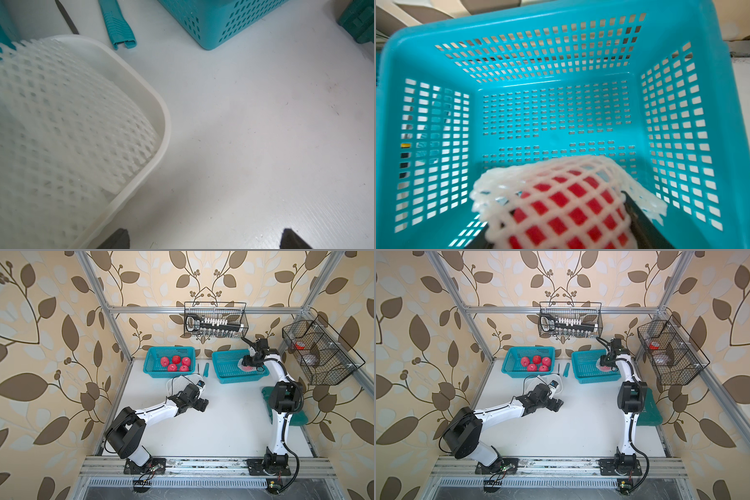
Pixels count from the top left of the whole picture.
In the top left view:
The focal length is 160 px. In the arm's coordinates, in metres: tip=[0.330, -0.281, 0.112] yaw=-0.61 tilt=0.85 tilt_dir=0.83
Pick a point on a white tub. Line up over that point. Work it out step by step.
White tub: at (164, 121)
Spot straight below the gripper: (192, 224)
Offset right in the picture ≈ -0.032 m
Offset up in the picture ≈ 0.084 m
Picture right, in the arm's axes = (cos(yaw), sin(yaw)) = (cos(-0.61), sin(-0.61)) = (0.820, -0.573)
Picture up, in the arm's axes = (-sin(yaw), cos(yaw)) = (0.573, 0.820)
Move = offset right * picture right + offset up * picture up = -0.032 * (0.820, -0.573) + 0.084 * (0.573, 0.820) = (0.022, 0.087) m
New position = tip + move = (0.330, -0.281) + (0.022, 0.087) = (0.352, -0.194) m
Length of the move = sqrt(0.022^2 + 0.087^2) = 0.090 m
Lined up to begin with (within 0.02 m)? 0.090 >= 0.02, so no
